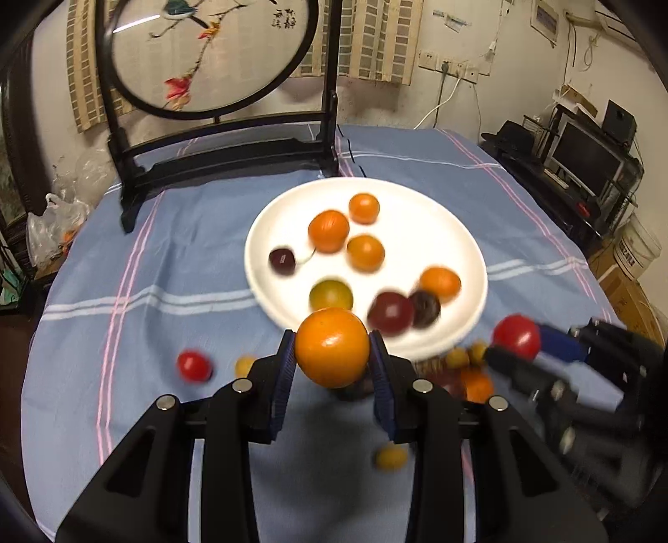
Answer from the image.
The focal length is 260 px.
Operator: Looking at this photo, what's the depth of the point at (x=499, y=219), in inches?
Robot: 14.3 in, roughly.
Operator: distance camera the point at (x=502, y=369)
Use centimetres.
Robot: That's 10.5 cm.
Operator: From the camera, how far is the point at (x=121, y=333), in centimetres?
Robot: The camera is 19.7 cm from the point at (x=121, y=333).
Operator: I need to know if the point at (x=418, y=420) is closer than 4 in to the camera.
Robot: yes
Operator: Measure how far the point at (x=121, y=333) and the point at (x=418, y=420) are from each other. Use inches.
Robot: Around 11.0 in, point to point.
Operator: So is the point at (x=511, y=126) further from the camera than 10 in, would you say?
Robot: yes
